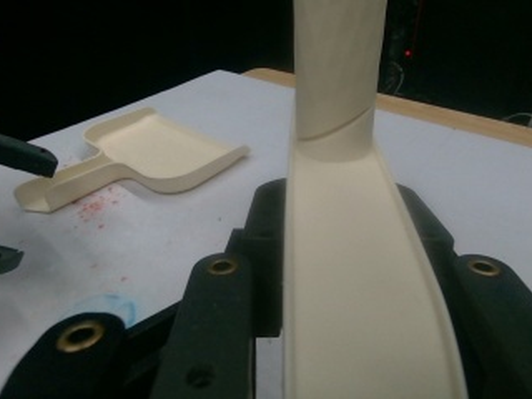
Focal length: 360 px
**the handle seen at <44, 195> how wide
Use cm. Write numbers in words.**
three centimetres

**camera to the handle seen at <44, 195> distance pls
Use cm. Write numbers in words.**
thirty-one centimetres

